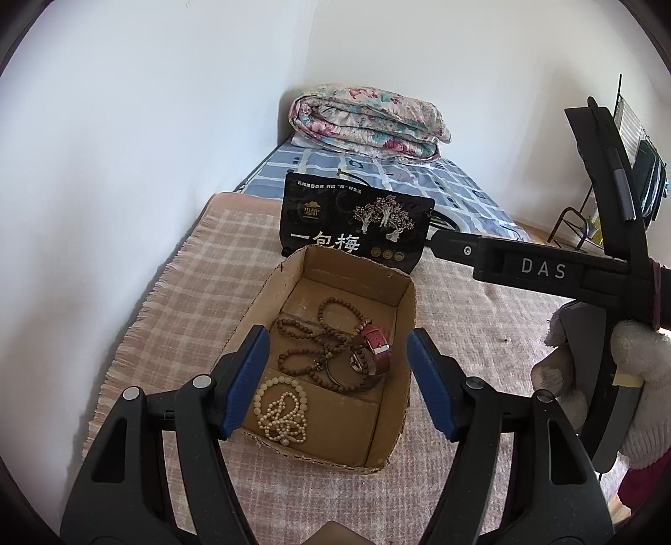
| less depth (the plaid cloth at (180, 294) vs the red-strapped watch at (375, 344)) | The red-strapped watch. |
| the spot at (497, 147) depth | 1.45 metres. |
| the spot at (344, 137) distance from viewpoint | 1.05 metres. |
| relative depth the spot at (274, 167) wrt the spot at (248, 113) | 0.21 metres. |
